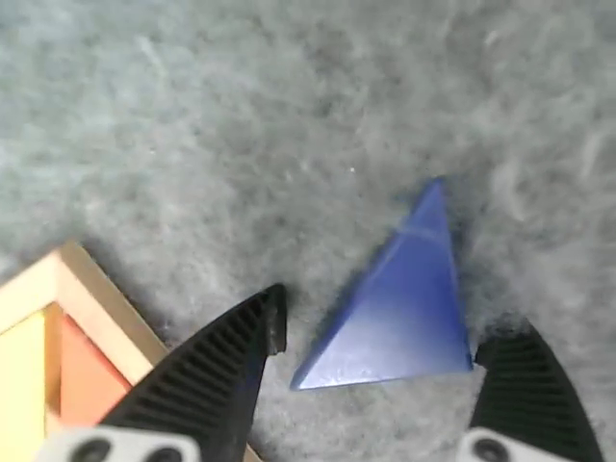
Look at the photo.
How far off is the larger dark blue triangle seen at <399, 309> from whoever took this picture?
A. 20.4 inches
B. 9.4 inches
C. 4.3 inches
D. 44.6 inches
C
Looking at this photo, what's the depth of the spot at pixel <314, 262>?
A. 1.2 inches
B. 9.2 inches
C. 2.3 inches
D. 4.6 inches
D
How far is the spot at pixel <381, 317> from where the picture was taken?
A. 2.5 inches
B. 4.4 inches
B
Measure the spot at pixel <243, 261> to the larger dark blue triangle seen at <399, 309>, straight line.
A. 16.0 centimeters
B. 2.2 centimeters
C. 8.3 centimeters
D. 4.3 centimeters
D
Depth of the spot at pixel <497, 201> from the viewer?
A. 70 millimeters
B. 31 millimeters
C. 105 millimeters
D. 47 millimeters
C
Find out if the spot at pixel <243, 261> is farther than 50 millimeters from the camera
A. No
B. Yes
B
